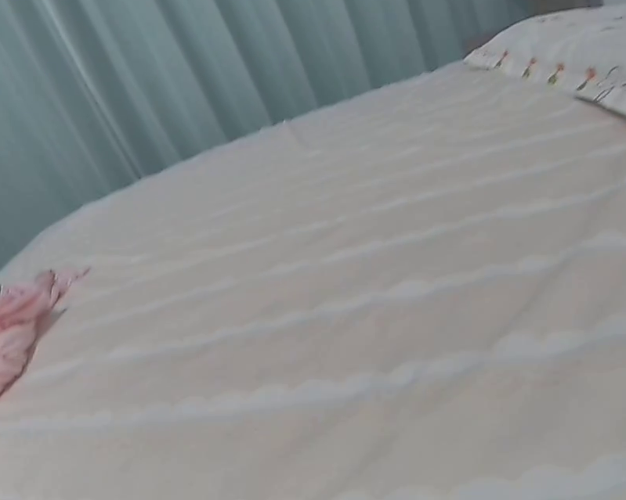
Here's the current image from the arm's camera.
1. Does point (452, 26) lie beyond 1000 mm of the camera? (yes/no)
Yes
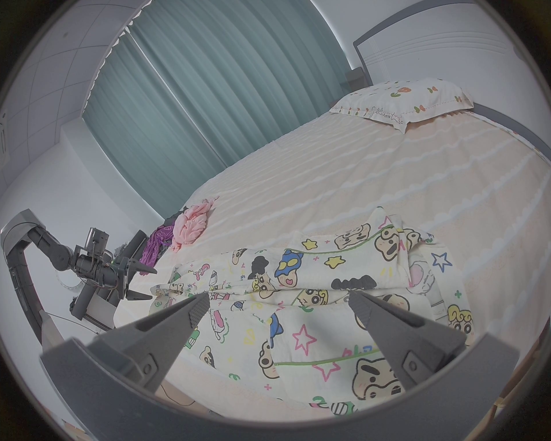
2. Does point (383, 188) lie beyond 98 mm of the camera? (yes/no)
Yes
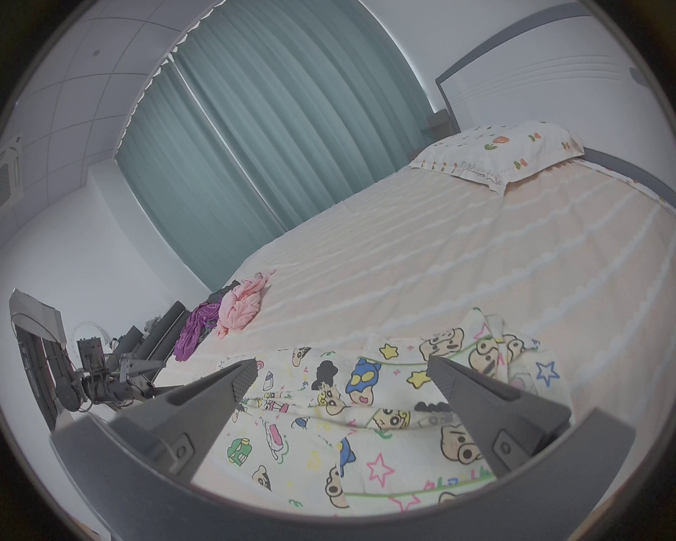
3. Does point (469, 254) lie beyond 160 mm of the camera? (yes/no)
Yes
